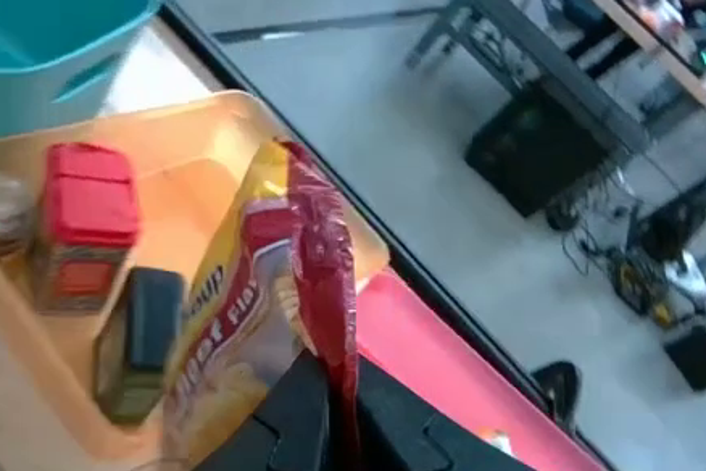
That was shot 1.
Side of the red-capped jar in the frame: left.
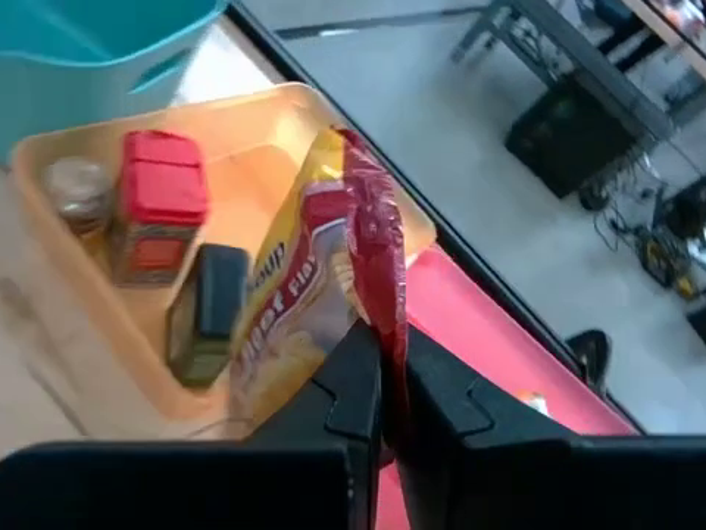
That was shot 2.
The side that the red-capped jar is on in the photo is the left.
